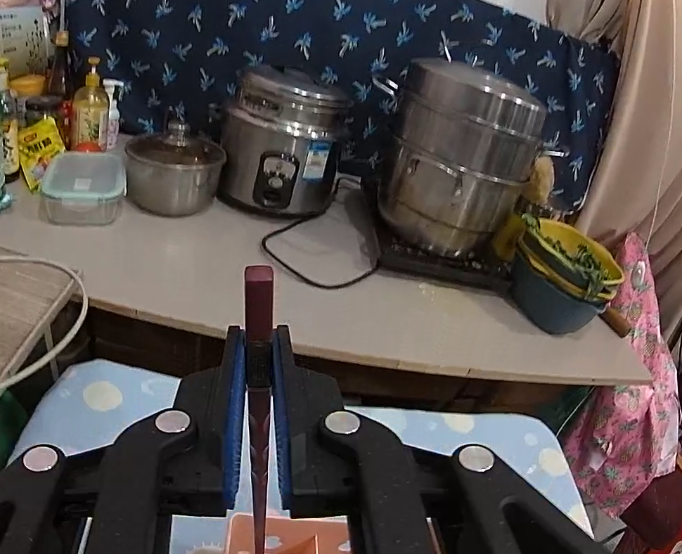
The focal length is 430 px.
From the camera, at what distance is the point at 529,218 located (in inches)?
30.82

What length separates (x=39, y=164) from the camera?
673 mm

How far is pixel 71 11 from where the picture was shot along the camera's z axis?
2.501 ft

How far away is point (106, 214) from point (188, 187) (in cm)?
15.3

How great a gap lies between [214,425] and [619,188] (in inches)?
47.50

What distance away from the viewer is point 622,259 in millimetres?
996

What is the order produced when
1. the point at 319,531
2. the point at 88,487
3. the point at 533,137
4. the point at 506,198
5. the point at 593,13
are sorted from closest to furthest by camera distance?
the point at 88,487 < the point at 319,531 < the point at 533,137 < the point at 506,198 < the point at 593,13

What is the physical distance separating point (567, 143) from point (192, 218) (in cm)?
91.3

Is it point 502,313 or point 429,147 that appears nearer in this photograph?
point 429,147

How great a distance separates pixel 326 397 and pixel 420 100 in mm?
683

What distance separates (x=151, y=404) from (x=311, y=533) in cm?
27.3

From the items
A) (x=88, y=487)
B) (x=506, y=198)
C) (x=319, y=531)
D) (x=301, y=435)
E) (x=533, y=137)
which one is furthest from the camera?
(x=506, y=198)

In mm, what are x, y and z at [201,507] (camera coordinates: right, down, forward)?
(-23, 42, 66)

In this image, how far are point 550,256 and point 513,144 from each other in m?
0.20

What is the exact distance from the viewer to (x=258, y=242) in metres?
0.74

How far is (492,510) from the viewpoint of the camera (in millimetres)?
59

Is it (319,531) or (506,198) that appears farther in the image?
(506,198)

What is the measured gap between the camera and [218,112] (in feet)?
3.17

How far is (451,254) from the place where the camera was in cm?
78.3

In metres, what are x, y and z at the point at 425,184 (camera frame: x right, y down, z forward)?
(0.146, -0.152, 0.712)

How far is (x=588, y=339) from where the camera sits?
77.9 centimetres

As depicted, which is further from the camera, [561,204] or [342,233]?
[561,204]

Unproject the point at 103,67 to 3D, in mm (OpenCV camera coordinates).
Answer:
(-584, -525, 873)
